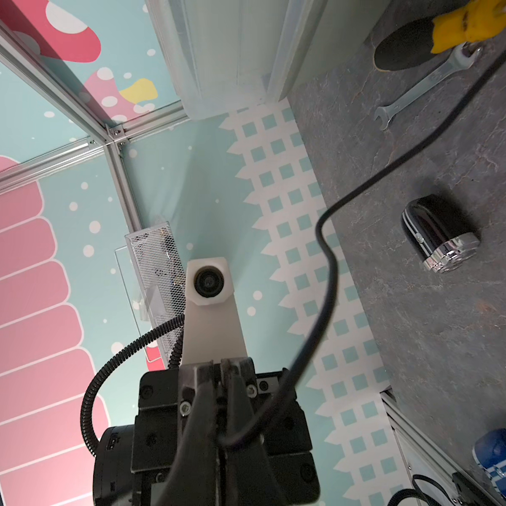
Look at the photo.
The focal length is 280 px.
Q1. If the end effector should aim straight at the wrench, what in-plane move is needed?
A1. 19 cm to the right, then 11 cm up

Q2. How far forward, along the gripper's axis, is the wrench from the tips of the jaws?
A2. roughly 20 cm

